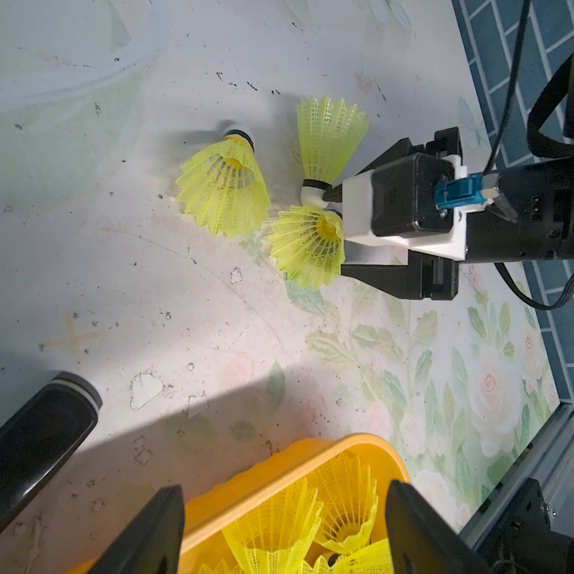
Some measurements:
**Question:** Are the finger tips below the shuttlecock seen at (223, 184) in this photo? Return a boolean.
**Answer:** True.

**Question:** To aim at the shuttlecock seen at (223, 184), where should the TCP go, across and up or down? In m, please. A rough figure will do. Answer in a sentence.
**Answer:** To center the shuttlecock seen at (223, 184) on the tool axis, the gripper moves 0.04 metres to the left and 0.06 metres up.

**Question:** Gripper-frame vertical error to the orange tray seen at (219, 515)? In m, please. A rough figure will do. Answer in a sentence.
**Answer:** Seen from the wrist camera, the orange tray sits off the gripper axis vertically, at 0.06 metres down.

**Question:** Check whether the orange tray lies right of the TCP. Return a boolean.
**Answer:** False

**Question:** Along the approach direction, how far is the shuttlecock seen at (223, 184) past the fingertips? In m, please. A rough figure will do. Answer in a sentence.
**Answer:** The approach-axis offset between the TCP and the shuttlecock seen at (223, 184) is 0.18 metres.

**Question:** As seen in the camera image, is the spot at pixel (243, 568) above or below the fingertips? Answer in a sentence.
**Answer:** The spot at pixel (243, 568) appears below the fingertips in the camera image.

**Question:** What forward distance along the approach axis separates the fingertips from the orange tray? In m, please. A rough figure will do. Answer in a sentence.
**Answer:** The remaining forward travel before the fingers are even with the orange tray is 0.03 metres.

